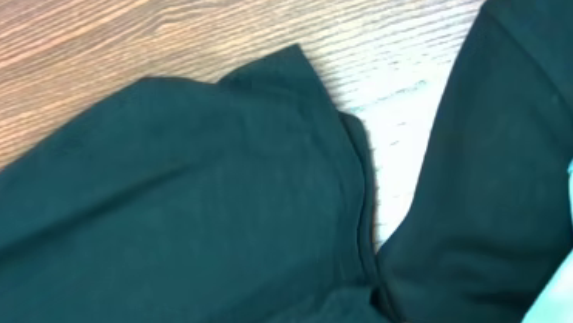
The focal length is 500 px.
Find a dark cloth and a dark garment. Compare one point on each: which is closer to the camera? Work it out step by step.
Dark cloth: pixel (145, 272), depth ≈ 32.6 cm
Dark garment: pixel (476, 251), depth ≈ 26.2 cm
Compare the depths: 26.2 < 32.6
Answer: dark garment
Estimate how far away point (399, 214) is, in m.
0.279
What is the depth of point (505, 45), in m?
0.255
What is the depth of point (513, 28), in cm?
25.3
